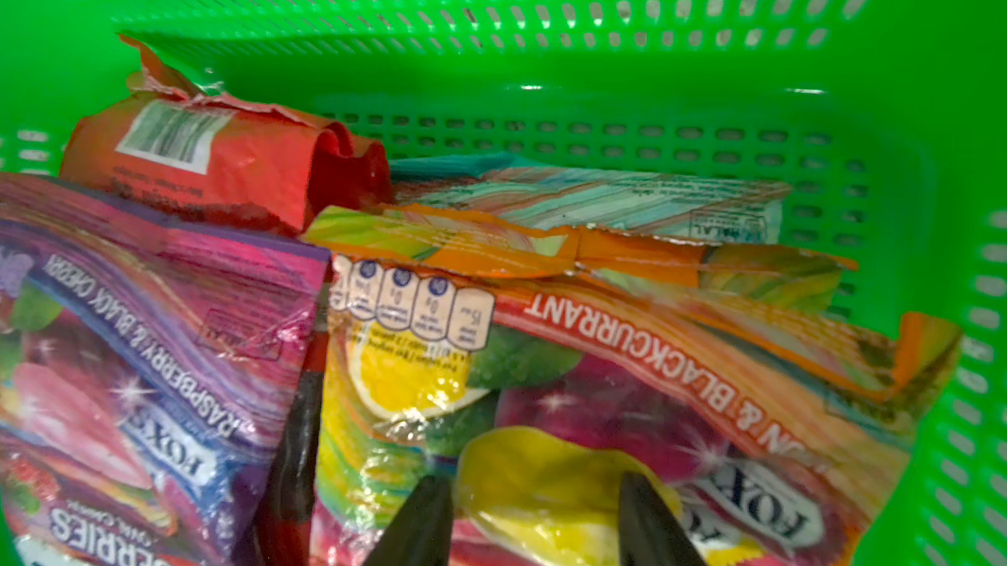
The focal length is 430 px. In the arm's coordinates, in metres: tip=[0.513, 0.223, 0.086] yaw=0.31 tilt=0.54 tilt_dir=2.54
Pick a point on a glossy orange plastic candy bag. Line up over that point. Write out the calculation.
Glossy orange plastic candy bag: at (660, 347)
Where the gripper would land: (536, 497)
Gap right in the picture ≈ 0.026 m
Gap up in the picture ≈ 0.034 m
Picture right, in the arm's axes = (cos(yaw), sin(yaw)) = (cos(0.31), sin(0.31)) = (0.952, 0.305)
Picture up, in the arm's axes = (-sin(yaw), cos(yaw)) = (-0.305, 0.952)
Move = gap right × picture right + gap up × picture up = 0.026 × (0.952, 0.305) + 0.034 × (-0.305, 0.952) = (0.014, 0.040) m
Target = tip + move = (0.513, 0.223) + (0.014, 0.040) = (0.527, 0.263) m
Distance to move = √(0.014² + 0.040²) = 0.042 m
Lined up before moving (within 0.02 m)? 0.042 ≥ 0.02, so no
